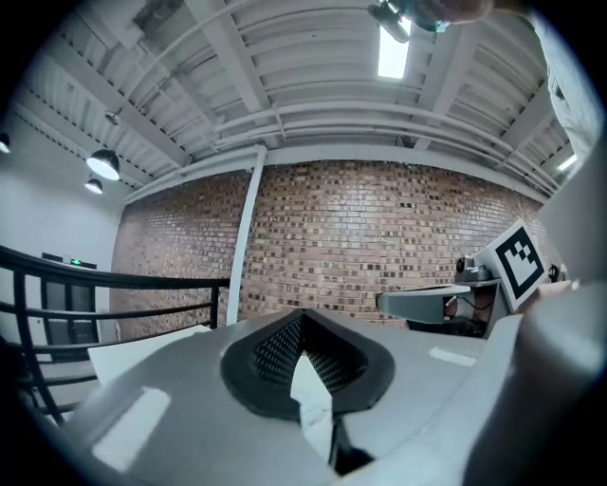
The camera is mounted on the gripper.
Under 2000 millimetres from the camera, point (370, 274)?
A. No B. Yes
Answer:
B.
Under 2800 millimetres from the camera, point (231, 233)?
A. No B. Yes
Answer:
B.
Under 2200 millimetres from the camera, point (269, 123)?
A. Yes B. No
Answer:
A.
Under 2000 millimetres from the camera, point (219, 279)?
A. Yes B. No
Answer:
A.
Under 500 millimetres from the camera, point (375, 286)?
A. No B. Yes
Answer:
A.
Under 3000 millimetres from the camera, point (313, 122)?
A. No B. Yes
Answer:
B.
